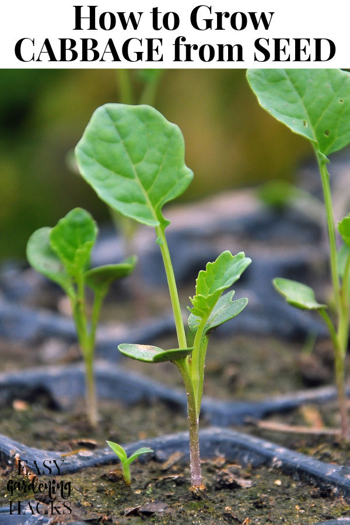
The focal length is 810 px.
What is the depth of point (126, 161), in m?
0.17
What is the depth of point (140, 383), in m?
0.25
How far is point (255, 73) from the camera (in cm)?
18.5
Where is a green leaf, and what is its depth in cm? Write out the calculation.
Position in the image: (133, 161)
Edge pixels: (100, 107), (165, 224)
Size in pixels = √((165 - 100)² + (224 - 107)²) = 134 px
True size ≈ 2.8 cm
Distance = focal length × true size / size in pixels = 810 × 2.8 / 134 = 16.9 cm
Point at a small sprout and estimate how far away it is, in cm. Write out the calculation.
Position in the image: (74, 279)
Edge pixels: (65, 216), (95, 424)
Size in pixels = √((95 - 65)² + (424 - 216)²) = 210 px
True size ≈ 5.5 cm
Distance = focal length × true size / size in pixels = 810 × 5.5 / 210 = 21.2 cm
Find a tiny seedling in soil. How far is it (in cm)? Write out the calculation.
Position in the image: (140, 194)
Edge pixels: (119, 104), (198, 486)
Size in pixels = √((198 - 119)² + (486 - 104)²) = 390 px
True size ≈ 8.2 cm
Distance = focal length × true size / size in pixels = 810 × 8.2 / 390 = 17.0 cm
